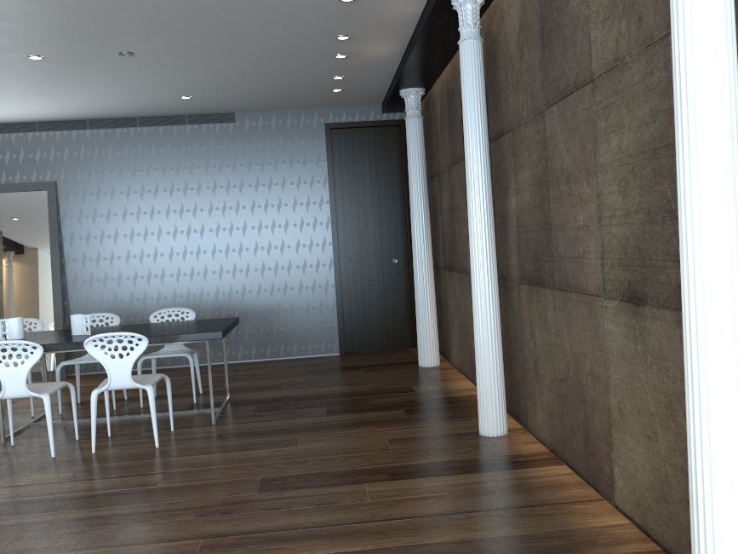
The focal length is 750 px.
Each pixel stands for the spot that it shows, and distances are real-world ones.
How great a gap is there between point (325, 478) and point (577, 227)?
78.3 inches

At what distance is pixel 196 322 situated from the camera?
668 cm

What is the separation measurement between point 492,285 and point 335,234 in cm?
443

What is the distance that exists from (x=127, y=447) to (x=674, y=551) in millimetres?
3788

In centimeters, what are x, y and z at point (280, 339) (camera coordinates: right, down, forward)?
(-107, 76, 919)

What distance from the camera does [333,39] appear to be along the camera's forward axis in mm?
6151

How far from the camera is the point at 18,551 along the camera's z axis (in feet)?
11.7

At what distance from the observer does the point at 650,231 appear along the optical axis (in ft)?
9.70

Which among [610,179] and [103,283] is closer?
[610,179]

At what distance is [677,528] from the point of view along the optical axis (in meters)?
2.90

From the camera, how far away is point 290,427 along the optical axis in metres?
5.63

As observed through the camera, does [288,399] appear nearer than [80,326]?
No

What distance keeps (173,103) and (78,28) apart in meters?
2.87

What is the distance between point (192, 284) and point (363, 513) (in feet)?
19.2

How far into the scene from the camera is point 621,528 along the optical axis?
10.8ft

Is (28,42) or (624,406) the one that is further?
(28,42)

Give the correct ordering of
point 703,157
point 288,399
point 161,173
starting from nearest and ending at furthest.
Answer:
point 703,157 < point 288,399 < point 161,173

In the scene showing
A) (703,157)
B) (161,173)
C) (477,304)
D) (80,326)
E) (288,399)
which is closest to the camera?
(703,157)

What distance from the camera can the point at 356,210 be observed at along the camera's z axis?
9274mm

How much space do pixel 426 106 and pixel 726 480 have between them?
22.5 ft

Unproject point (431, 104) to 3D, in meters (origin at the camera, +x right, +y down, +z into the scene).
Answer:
(0.67, -1.86, 8.12)

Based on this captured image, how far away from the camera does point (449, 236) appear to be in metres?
7.56

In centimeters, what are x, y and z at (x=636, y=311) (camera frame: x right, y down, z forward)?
(112, 14, 315)
